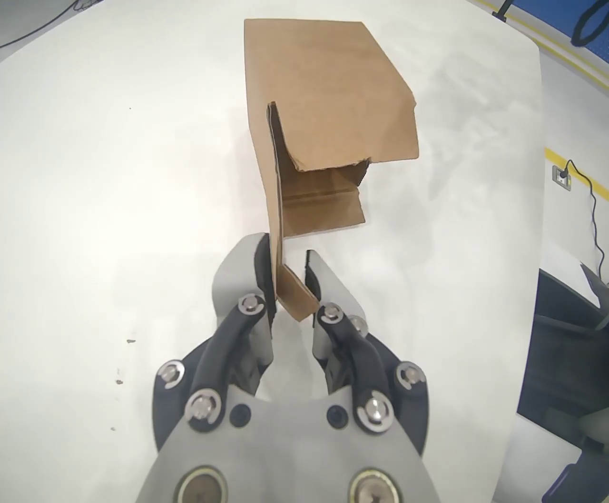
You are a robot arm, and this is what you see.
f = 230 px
What's the distance from my viewpoint to the half-formed carton at (x=327, y=95)?
Answer: Roughly 112 mm.
Estimate the distance between the camera and point (x=171, y=185).
Answer: Estimated at 176 mm.
What's the range from the camera to point (x=409, y=16)?
Answer: Close to 323 mm.
What's the depth to point (x=155, y=306)?
Answer: Maybe 145 mm.
farther from camera: point (x=242, y=177) than point (x=468, y=67)? True or false?
Answer: false
